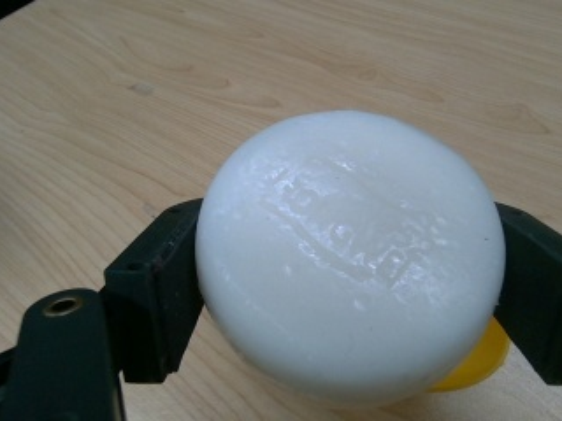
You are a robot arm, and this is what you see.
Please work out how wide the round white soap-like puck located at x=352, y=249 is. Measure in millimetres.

roughly 62 mm

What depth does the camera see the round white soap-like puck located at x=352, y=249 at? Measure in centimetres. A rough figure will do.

roughly 7 cm

